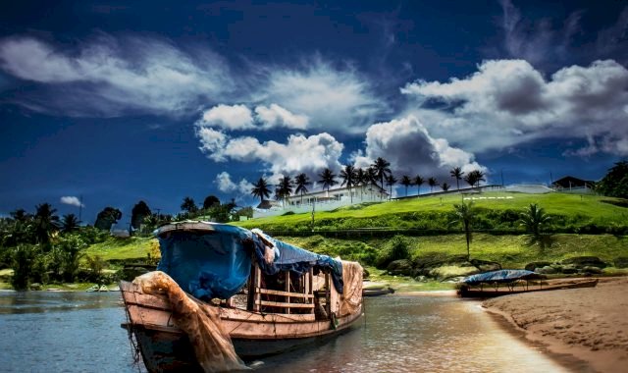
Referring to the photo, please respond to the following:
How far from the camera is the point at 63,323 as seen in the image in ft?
95.6

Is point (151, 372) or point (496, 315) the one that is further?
point (496, 315)

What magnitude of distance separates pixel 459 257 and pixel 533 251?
10.4 metres

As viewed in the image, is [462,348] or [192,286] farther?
[462,348]

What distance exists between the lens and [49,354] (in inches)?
758

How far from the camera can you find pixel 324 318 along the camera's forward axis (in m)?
21.5

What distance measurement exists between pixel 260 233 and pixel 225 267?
1.81 m

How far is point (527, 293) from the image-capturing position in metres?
36.1

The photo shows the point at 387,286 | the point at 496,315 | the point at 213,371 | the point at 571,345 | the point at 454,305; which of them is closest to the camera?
the point at 213,371

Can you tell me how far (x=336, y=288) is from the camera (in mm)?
23500

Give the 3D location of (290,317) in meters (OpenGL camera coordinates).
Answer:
(-0.85, -4.81, -17.72)

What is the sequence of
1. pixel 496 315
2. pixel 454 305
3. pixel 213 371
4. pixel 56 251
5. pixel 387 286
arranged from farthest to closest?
pixel 56 251 → pixel 387 286 → pixel 454 305 → pixel 496 315 → pixel 213 371

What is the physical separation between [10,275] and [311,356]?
63215 millimetres

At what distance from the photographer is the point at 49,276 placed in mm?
66500

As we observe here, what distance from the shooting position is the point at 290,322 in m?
17.7

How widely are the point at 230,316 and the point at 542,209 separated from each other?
211ft

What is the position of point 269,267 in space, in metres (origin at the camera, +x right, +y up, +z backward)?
(-1.53, -2.77, -16.50)

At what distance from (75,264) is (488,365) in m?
66.5

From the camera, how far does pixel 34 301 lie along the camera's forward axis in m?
44.8

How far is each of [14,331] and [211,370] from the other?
1856cm

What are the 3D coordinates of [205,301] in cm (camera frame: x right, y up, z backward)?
(-322, -343, -1434)

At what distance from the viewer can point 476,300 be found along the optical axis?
135 ft

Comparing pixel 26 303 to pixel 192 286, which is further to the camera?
pixel 26 303
